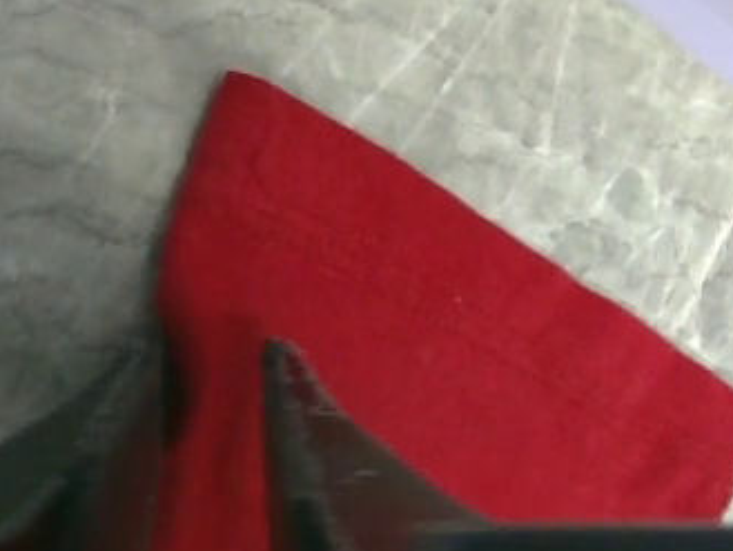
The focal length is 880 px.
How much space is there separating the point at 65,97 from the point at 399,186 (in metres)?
0.069

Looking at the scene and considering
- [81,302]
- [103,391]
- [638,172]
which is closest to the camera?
[103,391]

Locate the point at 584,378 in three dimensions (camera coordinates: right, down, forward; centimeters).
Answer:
(5.1, 2.4, 21.8)

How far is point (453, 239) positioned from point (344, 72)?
0.144 feet

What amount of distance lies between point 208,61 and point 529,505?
131 mm

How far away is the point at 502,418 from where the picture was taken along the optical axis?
0.670 feet

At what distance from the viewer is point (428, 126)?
7.01 inches

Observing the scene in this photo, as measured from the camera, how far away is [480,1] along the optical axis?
179mm

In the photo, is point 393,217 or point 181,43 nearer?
point 181,43

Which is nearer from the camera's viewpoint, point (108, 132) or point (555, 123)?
point (108, 132)

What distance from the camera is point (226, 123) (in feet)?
0.491

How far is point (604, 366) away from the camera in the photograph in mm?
222

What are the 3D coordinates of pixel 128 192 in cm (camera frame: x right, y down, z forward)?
(-4.0, -1.4, 14.2)

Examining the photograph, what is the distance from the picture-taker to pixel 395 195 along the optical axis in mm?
174

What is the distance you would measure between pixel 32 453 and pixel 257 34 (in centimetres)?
8.9

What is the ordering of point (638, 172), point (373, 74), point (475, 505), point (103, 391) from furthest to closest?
point (638, 172)
point (373, 74)
point (103, 391)
point (475, 505)

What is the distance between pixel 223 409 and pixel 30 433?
0.067 metres

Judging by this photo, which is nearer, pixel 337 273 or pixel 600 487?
pixel 337 273

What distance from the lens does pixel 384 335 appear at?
0.587 feet

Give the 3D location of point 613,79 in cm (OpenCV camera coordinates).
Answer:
(5.6, -4.5, 20.7)

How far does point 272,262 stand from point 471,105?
56 mm

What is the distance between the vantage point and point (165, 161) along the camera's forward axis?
5.71 inches

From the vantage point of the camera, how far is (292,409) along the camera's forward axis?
12.4 cm
